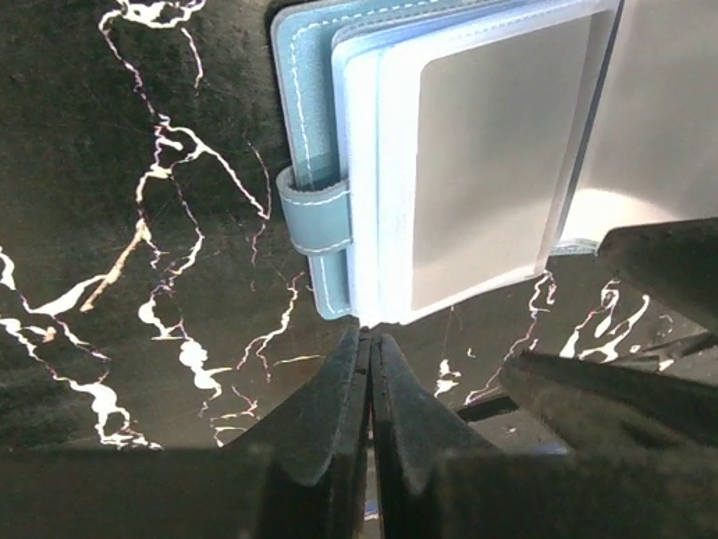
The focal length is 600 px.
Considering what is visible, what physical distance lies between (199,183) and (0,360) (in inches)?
3.24

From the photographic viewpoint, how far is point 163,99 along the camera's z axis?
0.133 meters

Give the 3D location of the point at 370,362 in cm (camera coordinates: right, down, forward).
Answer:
(0.3, 2.0, 12.7)

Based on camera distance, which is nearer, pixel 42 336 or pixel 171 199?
pixel 171 199

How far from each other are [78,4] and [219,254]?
7.4cm

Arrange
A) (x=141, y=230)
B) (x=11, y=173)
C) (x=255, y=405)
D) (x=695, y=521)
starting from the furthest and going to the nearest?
(x=255, y=405) > (x=141, y=230) > (x=11, y=173) > (x=695, y=521)

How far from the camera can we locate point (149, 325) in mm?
183

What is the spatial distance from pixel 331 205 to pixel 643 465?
127 millimetres

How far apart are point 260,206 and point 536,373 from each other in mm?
83

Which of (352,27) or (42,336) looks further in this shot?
(42,336)

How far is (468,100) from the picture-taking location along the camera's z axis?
0.466 ft

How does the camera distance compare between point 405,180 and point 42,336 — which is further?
point 42,336

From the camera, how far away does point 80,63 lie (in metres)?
0.122

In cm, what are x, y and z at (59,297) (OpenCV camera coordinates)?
(-8.1, 0.8, 16.5)

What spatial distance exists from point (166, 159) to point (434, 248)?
7.5 centimetres

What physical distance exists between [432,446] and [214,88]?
0.095 metres

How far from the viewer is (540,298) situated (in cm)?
24.1

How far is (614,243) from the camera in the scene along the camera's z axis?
0.559 feet

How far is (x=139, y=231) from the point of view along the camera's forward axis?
0.157 meters

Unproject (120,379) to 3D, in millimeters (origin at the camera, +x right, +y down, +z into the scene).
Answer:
(-78, 36, 198)

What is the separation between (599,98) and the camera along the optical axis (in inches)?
6.40

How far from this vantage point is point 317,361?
0.224 m

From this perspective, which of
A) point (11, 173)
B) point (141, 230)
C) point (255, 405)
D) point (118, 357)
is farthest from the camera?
point (255, 405)
